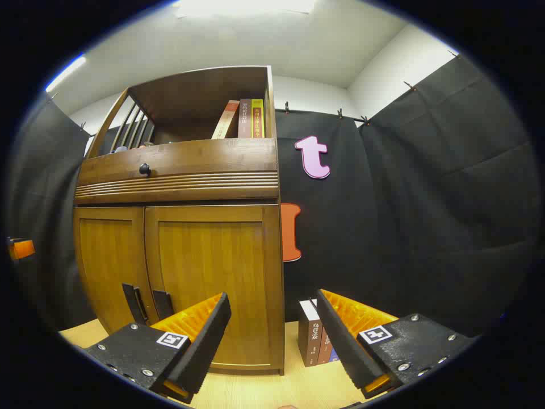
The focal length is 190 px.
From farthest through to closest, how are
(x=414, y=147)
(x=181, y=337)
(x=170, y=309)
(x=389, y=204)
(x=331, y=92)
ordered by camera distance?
(x=331, y=92)
(x=389, y=204)
(x=414, y=147)
(x=170, y=309)
(x=181, y=337)

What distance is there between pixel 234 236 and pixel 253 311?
0.19m

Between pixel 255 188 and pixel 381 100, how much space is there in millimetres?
2033

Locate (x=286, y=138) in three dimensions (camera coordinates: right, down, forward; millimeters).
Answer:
(87, -455, 1035)

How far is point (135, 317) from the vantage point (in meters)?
0.25

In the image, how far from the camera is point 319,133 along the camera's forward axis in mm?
1083

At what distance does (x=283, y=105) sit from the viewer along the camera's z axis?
1.17m

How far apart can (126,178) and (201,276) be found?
12.37 inches

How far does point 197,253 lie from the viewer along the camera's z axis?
1.084ft

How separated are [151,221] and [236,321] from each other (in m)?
0.31

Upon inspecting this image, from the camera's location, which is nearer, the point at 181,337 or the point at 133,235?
the point at 181,337

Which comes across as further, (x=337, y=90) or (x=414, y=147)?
(x=337, y=90)

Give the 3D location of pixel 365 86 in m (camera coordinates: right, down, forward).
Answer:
(1.201, -1.711, 1.618)

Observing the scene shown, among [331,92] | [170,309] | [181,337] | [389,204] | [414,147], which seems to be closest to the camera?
[181,337]

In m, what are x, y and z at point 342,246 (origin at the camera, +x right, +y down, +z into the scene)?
(0.374, 0.254, 0.898)

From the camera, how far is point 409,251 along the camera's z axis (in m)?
0.69

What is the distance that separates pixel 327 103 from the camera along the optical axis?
6.061 feet

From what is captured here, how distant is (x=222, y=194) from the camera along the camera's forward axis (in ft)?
1.15

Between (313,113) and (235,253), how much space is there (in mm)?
1235

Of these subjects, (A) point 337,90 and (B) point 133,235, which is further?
(A) point 337,90

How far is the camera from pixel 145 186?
32.9 centimetres

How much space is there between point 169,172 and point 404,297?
1.14 meters

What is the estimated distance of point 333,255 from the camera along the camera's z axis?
2.899 ft
